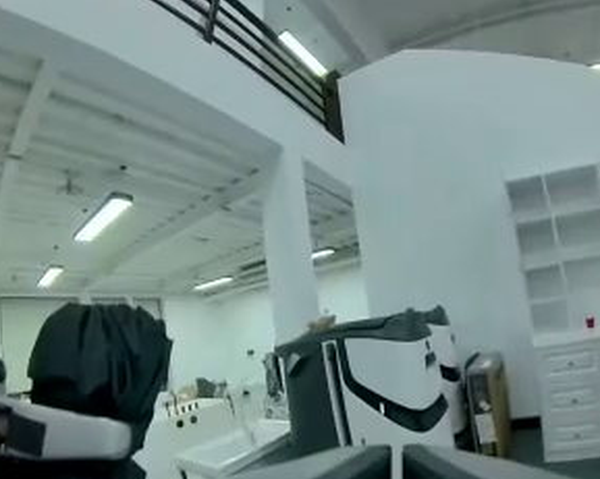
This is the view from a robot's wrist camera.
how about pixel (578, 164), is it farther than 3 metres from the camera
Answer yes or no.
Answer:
No.
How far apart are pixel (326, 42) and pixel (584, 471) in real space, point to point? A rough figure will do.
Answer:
The estimated distance from pixel (584, 471) to pixel (326, 42) is 6.8 metres.
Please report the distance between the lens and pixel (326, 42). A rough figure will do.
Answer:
The camera sees pixel (326, 42) at a depth of 5.5 metres.
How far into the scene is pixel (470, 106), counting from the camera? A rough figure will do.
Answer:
Judging by eye, pixel (470, 106) is 2.4 metres from the camera.
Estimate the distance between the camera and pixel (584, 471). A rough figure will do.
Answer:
The camera depth at pixel (584, 471) is 0.9 metres.
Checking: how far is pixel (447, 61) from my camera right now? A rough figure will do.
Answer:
Pixel (447, 61) has a depth from the camera of 2.6 metres.
